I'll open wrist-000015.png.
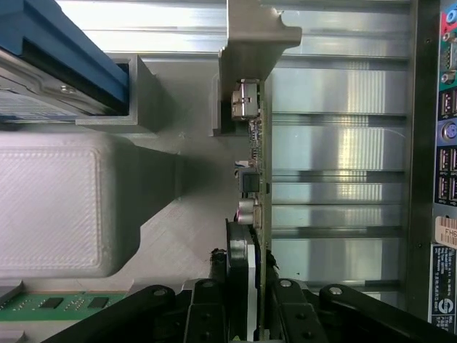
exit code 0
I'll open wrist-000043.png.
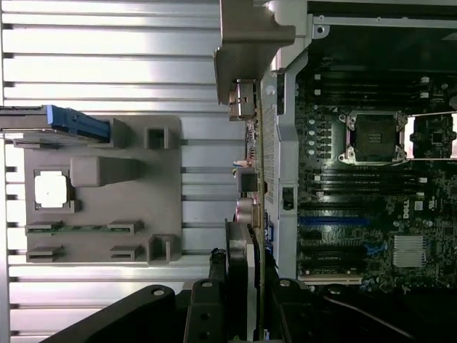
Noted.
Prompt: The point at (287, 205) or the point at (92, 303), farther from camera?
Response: point at (92, 303)

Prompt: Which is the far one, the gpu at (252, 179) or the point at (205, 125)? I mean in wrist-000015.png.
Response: point at (205, 125)

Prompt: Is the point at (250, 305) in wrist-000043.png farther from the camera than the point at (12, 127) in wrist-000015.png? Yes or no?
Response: no

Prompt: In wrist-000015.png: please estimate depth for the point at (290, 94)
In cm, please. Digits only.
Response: 19.8

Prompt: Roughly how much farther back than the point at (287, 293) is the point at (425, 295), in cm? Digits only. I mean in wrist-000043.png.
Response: 28.8

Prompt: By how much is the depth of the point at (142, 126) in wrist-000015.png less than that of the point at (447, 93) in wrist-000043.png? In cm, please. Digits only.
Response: 23.6

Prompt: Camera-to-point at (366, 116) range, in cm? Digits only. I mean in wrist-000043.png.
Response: 39.2

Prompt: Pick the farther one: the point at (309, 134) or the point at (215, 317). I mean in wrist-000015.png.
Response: point at (309, 134)

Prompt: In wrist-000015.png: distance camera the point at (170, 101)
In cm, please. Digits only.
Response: 19.0

